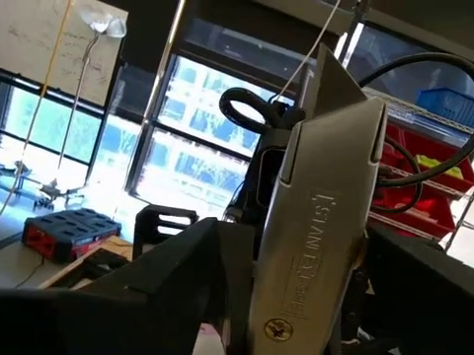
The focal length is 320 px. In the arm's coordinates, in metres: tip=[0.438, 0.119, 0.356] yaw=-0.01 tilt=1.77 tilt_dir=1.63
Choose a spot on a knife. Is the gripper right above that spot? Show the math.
Knife: at (320, 197)
Going straight down, the gripper lands at: (271, 282)
Gap right in the image ≈ 0.004 m
Gap up in the image ≈ -0.006 m (measured in the arm's xy plane; from this camera angle, the point appears above the landing spot)
Image right, in the arm's axes = (cos(yaw), sin(yaw)) = (cos(-0.01), sin(-0.01)) = (1.000, -0.010)
Image up, in the arm's axes = (-sin(yaw), cos(yaw)) = (0.010, 1.000)
Move = gap right * image right + gap up * image up = 0.004 * (1.000, -0.010) + (-0.006) * (0.010, 1.000) = (0.004, -0.006) m
Goal = tip + move = (0.438, 0.119) + (0.004, -0.006) = (0.442, 0.113) m
Distance to move = sqrt(0.004^2 + (-0.006)^2) = 0.007 m
Lined up (within 0.02 m)? 0.007 < 0.02, so yes
